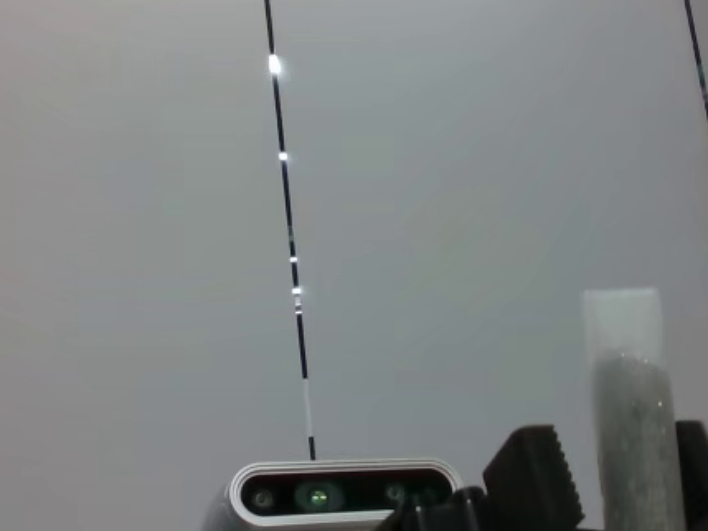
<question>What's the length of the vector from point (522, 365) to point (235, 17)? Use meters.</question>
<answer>0.399 m</answer>
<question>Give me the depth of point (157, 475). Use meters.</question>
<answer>0.821 m</answer>
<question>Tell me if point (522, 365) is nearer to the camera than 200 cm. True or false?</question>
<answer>true</answer>
